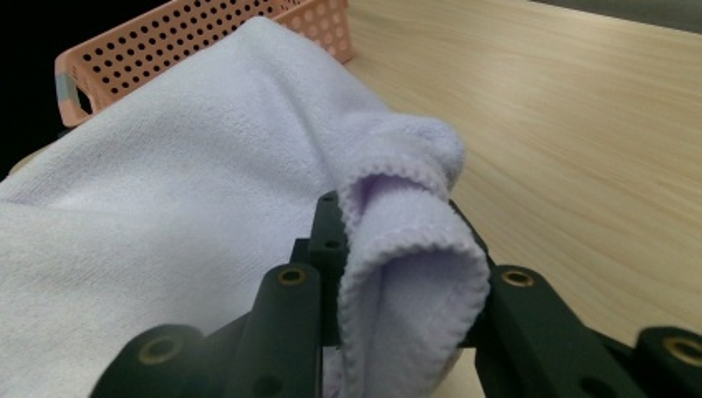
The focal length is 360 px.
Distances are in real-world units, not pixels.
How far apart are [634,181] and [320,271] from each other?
9.78 inches

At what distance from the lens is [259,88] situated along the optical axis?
141mm

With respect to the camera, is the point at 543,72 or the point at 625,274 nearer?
the point at 625,274

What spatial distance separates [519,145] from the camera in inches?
10.89

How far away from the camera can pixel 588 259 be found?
0.21 metres

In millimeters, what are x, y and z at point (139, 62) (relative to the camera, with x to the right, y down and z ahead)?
(-279, -181, 474)

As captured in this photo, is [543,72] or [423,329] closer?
[423,329]

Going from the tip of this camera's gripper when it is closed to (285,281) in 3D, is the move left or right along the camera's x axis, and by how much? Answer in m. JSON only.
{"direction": "left", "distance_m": 0.022}

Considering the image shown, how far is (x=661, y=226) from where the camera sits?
211 mm

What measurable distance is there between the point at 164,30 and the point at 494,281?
530 mm

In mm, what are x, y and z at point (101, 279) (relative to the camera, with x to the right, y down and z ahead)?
(-80, 26, 115)

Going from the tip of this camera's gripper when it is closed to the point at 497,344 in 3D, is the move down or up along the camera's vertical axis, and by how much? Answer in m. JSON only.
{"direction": "down", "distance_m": 0.020}

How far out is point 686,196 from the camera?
220 mm

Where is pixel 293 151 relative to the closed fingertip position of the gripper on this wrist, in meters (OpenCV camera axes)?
(-0.030, -0.024, 0.023)

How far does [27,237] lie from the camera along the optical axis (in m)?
0.11

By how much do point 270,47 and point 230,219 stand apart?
7.1 centimetres

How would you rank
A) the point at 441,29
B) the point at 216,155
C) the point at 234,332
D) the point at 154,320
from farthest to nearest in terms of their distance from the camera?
the point at 441,29 → the point at 216,155 → the point at 154,320 → the point at 234,332

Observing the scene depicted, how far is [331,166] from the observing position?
0.12 metres

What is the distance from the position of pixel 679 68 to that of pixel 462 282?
0.35 meters

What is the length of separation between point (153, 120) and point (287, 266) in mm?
95

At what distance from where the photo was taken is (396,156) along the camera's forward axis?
0.08 metres

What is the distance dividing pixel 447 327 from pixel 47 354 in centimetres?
11.2

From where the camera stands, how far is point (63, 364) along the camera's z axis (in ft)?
0.33

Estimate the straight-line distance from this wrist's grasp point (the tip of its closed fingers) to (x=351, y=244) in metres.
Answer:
0.04

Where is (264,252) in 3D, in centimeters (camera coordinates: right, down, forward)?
(-3.3, 2.1, 13.7)

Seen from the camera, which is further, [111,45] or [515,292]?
[111,45]

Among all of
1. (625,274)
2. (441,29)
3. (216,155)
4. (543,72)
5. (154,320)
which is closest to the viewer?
(154,320)
